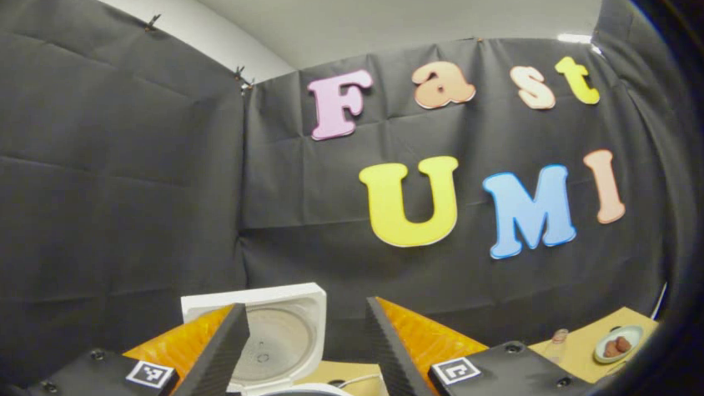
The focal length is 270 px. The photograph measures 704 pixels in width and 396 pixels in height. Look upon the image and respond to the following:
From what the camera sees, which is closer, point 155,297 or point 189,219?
point 155,297

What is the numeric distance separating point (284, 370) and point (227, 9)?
3162mm

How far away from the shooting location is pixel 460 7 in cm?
184.9

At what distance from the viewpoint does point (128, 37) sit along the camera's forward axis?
0.562m

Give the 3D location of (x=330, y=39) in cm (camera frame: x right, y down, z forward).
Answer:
(-16.2, -204.5, 253.4)

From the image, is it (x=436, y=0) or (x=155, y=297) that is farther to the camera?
(x=436, y=0)

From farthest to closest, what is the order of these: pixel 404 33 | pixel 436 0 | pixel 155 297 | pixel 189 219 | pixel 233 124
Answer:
pixel 404 33 → pixel 436 0 → pixel 233 124 → pixel 189 219 → pixel 155 297

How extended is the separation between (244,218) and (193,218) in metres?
0.268

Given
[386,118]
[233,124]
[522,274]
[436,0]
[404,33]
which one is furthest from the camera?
[404,33]

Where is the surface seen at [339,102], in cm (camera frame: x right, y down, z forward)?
(-4.4, -49.3, 114.8)

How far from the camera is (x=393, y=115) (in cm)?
104.1

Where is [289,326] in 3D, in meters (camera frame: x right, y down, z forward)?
(-0.107, 0.276, 0.436)

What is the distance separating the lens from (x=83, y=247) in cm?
44.0

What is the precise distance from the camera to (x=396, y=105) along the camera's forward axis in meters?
1.049

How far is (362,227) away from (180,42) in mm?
1279

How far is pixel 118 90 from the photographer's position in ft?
1.870

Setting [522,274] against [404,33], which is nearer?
[522,274]

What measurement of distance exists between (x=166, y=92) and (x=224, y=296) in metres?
0.959

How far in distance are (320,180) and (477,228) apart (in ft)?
2.093

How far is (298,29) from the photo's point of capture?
2326 millimetres

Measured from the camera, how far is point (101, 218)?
51.6cm

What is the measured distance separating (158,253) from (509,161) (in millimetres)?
1293

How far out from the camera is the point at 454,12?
1942mm
